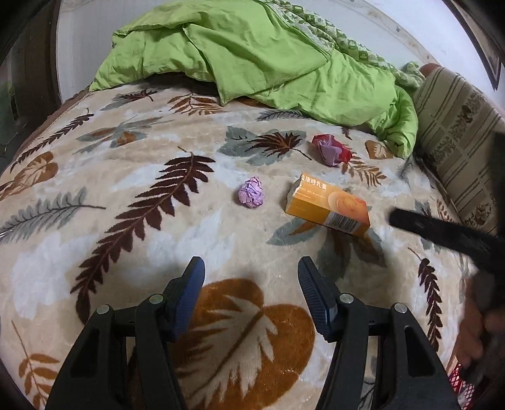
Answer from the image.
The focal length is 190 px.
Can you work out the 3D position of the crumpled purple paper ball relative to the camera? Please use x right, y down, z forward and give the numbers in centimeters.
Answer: [-0.1, -1.4, 20.2]
